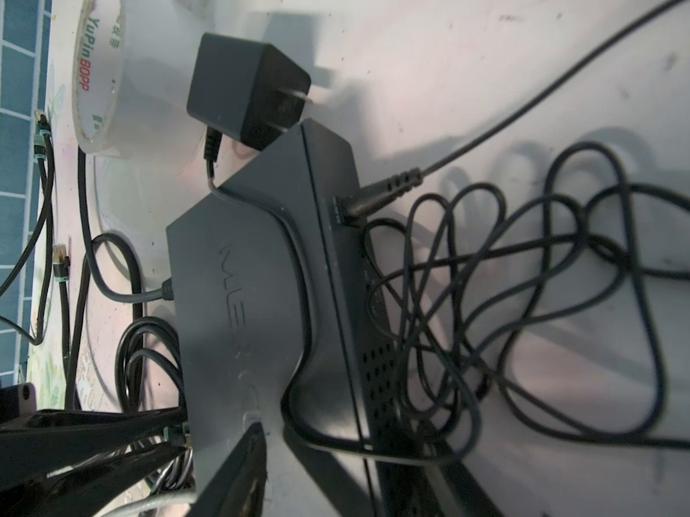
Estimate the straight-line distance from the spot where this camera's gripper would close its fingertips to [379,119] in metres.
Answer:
0.104

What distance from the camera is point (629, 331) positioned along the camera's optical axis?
0.070 metres

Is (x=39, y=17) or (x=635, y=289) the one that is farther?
(x=39, y=17)

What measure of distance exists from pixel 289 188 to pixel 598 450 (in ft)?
0.344

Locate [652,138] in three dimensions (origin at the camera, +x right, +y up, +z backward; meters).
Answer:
(0.070, 0.026, -0.070)

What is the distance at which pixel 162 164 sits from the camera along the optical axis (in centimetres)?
17.9

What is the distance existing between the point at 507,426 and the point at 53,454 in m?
0.166

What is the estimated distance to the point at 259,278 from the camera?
0.318 ft

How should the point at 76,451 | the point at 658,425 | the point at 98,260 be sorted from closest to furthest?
the point at 658,425, the point at 76,451, the point at 98,260

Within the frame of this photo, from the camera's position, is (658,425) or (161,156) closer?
(658,425)

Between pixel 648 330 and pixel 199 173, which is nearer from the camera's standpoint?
pixel 648 330

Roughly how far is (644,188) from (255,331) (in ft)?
0.361

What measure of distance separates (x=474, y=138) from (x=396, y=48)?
43 millimetres

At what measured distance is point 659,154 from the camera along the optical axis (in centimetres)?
6.9

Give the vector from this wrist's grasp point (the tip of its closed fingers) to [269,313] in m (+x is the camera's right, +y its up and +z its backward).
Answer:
(-0.020, 0.037, -0.002)

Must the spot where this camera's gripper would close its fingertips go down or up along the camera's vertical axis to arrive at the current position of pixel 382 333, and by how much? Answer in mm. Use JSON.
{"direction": "up", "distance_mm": 32}

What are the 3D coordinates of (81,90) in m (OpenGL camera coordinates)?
(-0.168, 0.100, -0.183)

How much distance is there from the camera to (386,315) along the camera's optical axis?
3.95 inches

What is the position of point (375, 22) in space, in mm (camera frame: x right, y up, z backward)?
(11, 81, -111)

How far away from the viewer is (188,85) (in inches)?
6.19

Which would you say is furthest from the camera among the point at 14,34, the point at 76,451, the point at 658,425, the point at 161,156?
the point at 14,34

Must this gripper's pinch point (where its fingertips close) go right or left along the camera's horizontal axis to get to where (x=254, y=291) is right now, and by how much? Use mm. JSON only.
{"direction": "left", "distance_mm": 27}

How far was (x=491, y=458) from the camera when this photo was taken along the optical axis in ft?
0.278

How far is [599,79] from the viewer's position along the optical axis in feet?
0.247

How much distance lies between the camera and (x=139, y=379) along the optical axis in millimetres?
214

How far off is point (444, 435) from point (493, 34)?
4.34 inches

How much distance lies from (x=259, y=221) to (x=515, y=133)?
3.17 inches
